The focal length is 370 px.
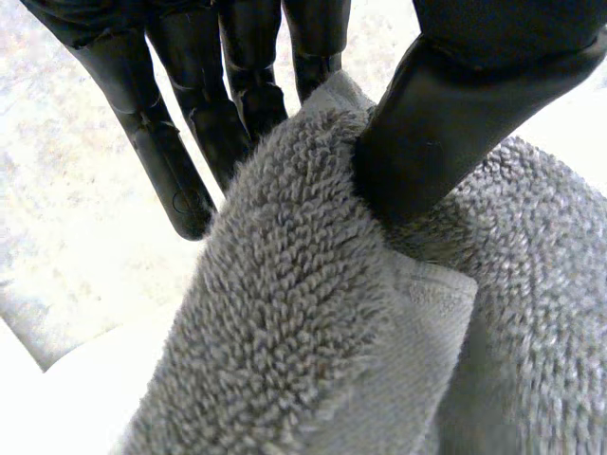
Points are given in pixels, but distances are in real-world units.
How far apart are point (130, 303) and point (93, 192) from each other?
180 millimetres

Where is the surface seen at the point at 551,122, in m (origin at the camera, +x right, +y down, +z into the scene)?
(0.491, -0.215, 0.733)

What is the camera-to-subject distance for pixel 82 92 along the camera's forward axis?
19.84 inches

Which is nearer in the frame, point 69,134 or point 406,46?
point 69,134

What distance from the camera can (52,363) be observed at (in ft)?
1.847

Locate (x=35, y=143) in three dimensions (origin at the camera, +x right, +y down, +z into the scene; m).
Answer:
(-0.364, -0.118, 0.499)

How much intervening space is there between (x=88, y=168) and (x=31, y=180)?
0.073 meters

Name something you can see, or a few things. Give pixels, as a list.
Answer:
- towel (303, 332)

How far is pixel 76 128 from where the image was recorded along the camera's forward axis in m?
0.511

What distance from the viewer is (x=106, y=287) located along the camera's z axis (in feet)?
1.867

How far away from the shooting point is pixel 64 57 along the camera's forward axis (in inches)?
19.24

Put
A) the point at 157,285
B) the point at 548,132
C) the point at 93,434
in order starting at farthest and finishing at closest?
the point at 548,132 > the point at 157,285 > the point at 93,434

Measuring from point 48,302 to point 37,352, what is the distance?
0.262 ft

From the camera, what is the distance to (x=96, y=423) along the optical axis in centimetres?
39.3

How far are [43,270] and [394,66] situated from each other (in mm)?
646

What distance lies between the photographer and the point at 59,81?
493mm

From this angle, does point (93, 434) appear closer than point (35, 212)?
Yes

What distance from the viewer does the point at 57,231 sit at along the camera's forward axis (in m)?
0.530
